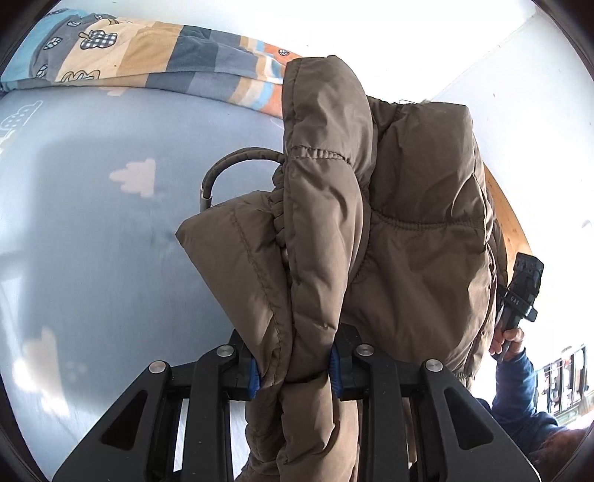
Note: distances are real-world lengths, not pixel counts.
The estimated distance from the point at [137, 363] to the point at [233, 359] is 0.163 m.
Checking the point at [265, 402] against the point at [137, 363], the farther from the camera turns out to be the point at [137, 363].
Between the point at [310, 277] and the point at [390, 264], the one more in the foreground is the point at [310, 277].
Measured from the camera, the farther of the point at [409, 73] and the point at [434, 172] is the point at [409, 73].
